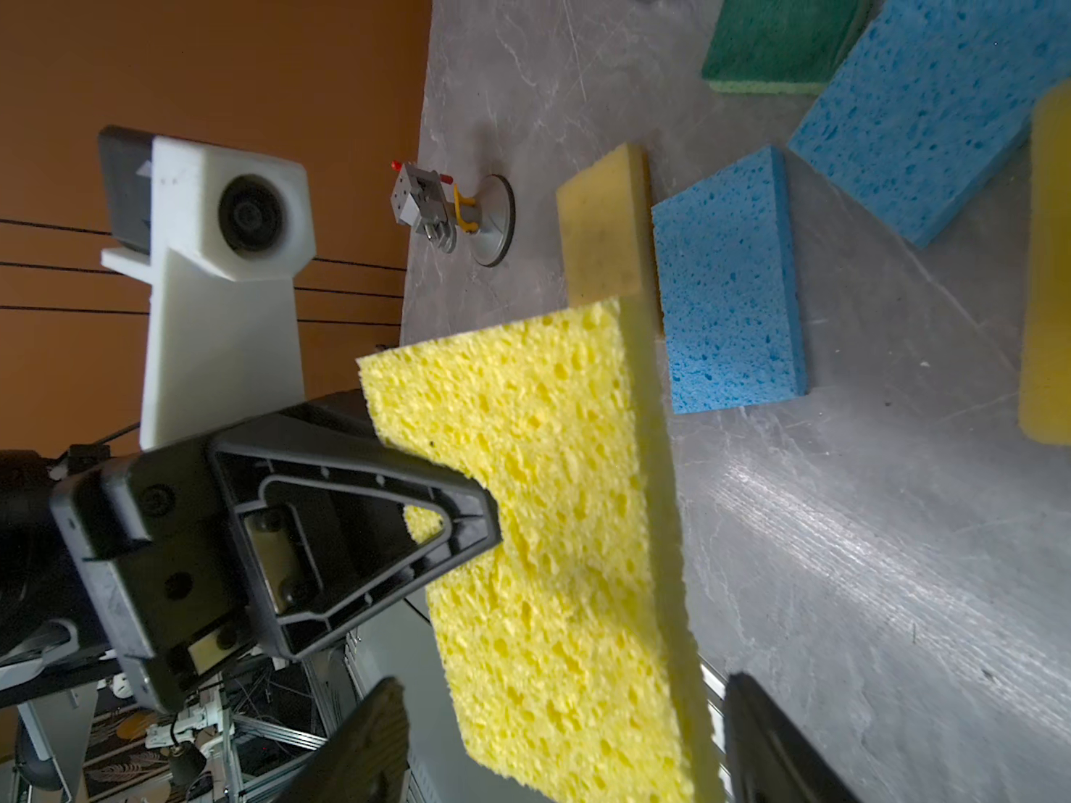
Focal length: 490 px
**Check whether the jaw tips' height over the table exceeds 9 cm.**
yes

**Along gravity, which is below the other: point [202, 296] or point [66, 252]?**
point [202, 296]

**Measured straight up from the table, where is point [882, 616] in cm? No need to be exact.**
0 cm

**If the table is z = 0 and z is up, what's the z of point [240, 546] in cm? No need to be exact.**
24 cm

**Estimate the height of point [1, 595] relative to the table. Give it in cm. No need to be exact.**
30 cm

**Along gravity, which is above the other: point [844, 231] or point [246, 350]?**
point [246, 350]

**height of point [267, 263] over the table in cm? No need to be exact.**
23 cm

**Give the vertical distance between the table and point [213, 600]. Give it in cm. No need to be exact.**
25 cm

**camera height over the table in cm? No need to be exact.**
26 cm

